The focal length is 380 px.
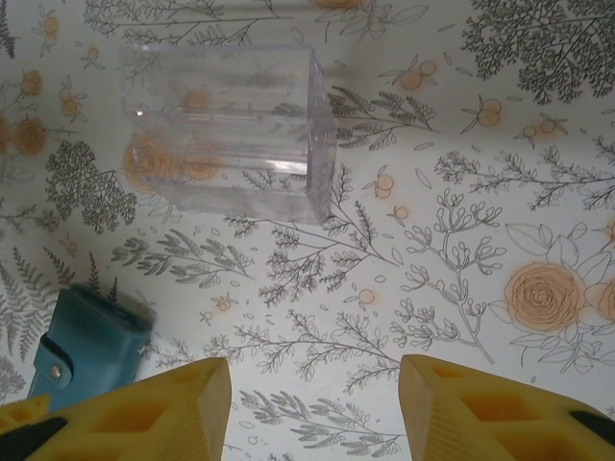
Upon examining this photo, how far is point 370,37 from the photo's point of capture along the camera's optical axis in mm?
218

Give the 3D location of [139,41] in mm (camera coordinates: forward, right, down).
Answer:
(254, -117, -129)

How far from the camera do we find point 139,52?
0.831ft

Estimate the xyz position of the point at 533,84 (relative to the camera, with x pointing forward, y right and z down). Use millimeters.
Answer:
(200, 120, -79)

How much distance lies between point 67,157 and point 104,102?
50 millimetres

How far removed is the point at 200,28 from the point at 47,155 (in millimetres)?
151

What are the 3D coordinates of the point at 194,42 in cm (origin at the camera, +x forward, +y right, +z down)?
(24.5, -7.6, -12.3)

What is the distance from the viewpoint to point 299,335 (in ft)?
0.790

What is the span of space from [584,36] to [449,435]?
222 millimetres

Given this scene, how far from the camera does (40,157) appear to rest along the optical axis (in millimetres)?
280

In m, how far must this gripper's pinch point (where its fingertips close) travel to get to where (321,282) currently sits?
0.142

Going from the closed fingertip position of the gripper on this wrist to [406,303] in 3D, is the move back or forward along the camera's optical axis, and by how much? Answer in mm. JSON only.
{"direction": "forward", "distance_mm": 130}

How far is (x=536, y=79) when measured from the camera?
0.653ft

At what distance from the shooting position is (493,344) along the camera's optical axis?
213 millimetres

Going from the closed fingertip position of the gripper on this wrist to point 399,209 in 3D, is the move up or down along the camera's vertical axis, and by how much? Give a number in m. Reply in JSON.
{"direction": "up", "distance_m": 0.048}

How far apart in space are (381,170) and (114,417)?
0.610 ft

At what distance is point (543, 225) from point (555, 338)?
2.49 inches

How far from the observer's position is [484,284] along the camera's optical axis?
8.35 inches

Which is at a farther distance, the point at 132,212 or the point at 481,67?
the point at 132,212

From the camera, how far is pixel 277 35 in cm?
23.1

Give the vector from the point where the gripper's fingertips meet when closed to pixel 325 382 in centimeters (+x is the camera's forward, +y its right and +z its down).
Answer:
(14.6, 0.8, 6.2)

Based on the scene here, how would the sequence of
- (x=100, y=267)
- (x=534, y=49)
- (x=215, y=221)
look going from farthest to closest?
1. (x=100, y=267)
2. (x=215, y=221)
3. (x=534, y=49)

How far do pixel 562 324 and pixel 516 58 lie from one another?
14.7 centimetres

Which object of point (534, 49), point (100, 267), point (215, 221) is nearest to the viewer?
point (534, 49)

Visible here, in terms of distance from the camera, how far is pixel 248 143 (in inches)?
9.46

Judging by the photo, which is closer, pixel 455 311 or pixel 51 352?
pixel 455 311
